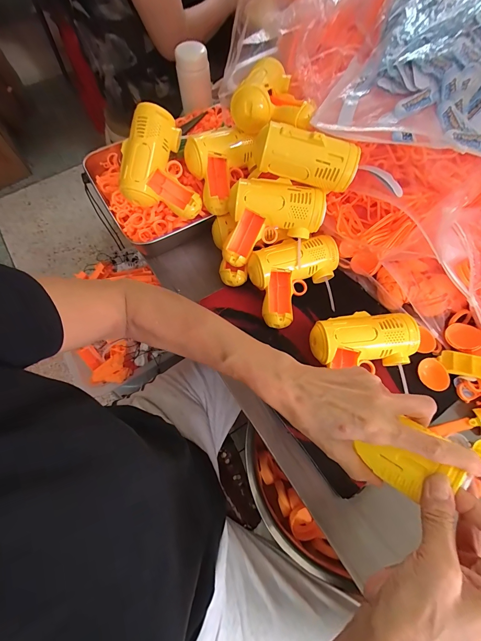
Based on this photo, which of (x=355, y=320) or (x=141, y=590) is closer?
(x=141, y=590)

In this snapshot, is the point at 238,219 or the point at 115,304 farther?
the point at 238,219

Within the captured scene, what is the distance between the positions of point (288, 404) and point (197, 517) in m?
0.163

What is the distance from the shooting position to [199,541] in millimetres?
290

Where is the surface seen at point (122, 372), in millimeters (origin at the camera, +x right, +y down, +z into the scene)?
(-243, 107, 605)

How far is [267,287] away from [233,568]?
0.412 meters

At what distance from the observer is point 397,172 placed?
16.08 inches

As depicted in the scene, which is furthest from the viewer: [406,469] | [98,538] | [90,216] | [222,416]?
[90,216]

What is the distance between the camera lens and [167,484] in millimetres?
271

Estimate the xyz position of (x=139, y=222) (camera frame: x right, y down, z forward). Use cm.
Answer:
(-15.8, -15.3, 46.0)

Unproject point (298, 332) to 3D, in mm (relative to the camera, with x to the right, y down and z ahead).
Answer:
(86, 18, 439)

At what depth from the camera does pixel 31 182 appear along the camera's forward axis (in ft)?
5.001

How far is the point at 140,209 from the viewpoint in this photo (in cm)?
46.3

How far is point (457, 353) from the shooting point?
1.319 feet

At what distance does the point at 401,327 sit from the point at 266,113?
345 millimetres

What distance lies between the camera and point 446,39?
1.102ft

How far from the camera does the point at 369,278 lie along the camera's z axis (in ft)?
1.497

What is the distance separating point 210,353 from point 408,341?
259 mm

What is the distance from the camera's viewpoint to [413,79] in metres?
0.357

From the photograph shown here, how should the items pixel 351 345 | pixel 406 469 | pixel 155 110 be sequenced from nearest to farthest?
pixel 406 469 → pixel 351 345 → pixel 155 110

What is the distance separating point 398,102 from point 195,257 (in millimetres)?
347

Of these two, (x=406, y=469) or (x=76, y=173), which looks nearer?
(x=406, y=469)

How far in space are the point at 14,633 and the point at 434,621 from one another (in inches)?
8.78
